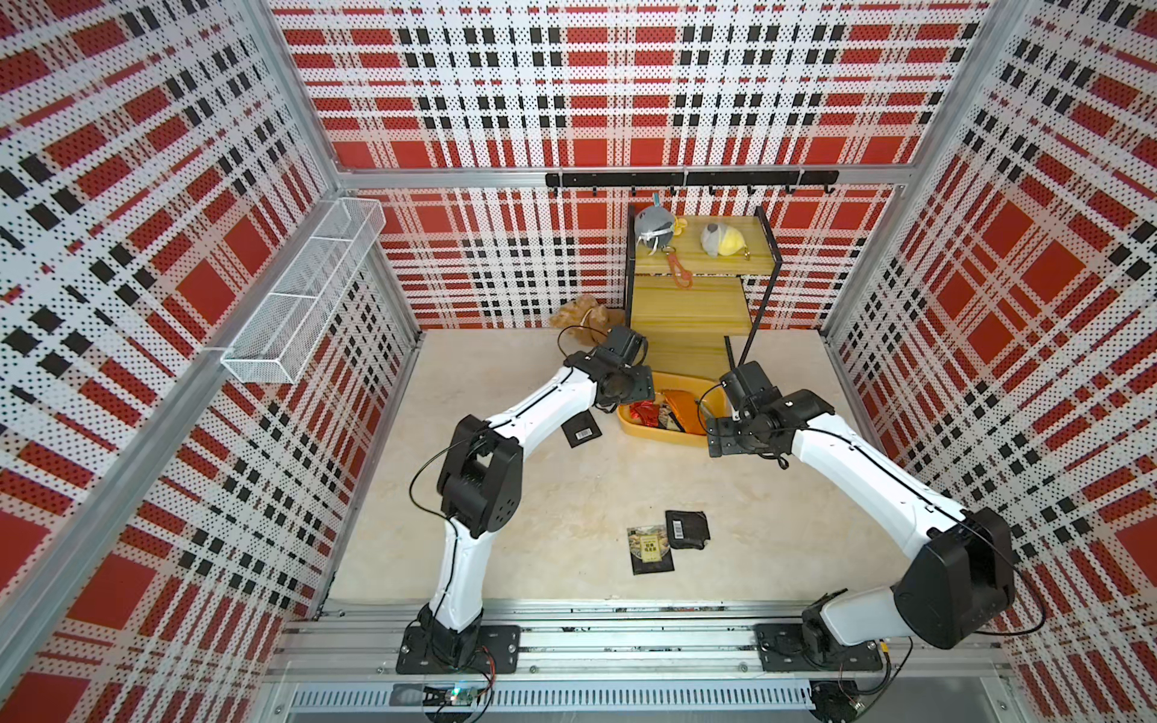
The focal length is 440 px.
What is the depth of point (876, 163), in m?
0.922
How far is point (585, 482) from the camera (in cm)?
95.7
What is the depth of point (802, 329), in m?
1.276
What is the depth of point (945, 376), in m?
0.868
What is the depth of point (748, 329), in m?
0.998
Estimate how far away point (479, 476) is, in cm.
56.1
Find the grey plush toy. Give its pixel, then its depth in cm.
(654, 224), 87.0 cm
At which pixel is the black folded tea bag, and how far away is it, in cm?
(686, 529), 88.5 cm
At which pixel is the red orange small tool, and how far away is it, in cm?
(683, 278), 86.2 cm
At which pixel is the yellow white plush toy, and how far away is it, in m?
(718, 240), 0.866 m
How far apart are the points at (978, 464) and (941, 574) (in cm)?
52.6
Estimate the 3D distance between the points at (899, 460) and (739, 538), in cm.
43.9
